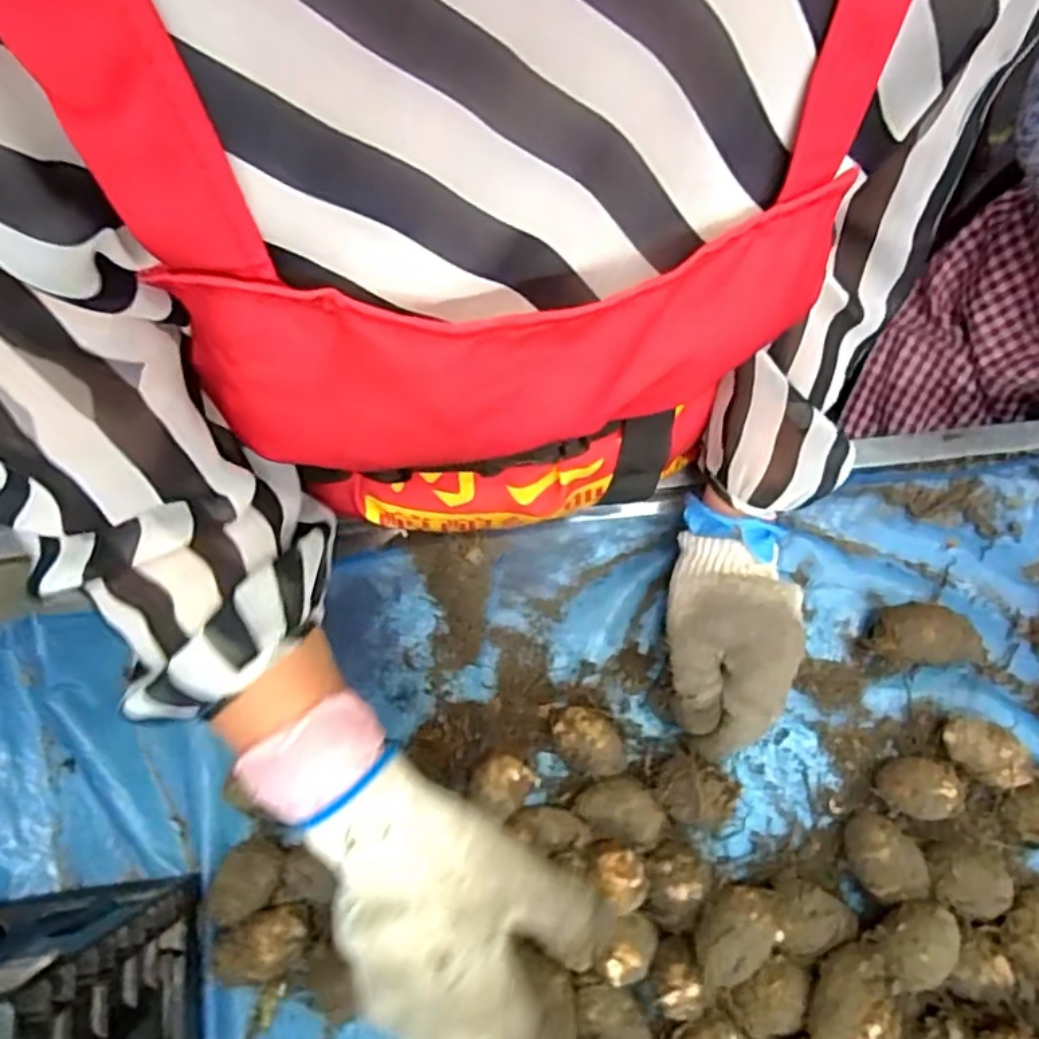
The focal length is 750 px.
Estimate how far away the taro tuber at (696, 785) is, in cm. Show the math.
Edges: (655, 771), (731, 815)
Physical size ~ 5.2 cm
Size in pixels = sqrt((731 - 655)**2 + (815 - 771)**2) = 88 px
Distance = focal length * physical size / size in pixels = 750 * 5.2 / 88 = 44.3 cm
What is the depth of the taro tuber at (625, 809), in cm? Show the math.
Edges: (573, 811), (663, 811)
Physical size ~ 5.4 cm
Size in pixels = 663 - 573 = 90 px
Distance = focal length * physical size / size in pixels = 750 * 5.4 / 90 = 45.0 cm
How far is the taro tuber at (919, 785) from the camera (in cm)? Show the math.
Edges: (874, 788), (966, 788)
Physical size ~ 5.4 cm
Size in pixels = 966 - 874 = 92 px
Distance = focal length * physical size / size in pixels = 750 * 5.4 / 92 = 44.0 cm
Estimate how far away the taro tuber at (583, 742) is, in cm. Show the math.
Edges: (553, 742), (624, 742)
Physical size ~ 4.3 cm
Size in pixels = 624 - 553 = 71 px
Distance = focal length * physical size / size in pixels = 750 * 4.3 / 71 = 45.4 cm
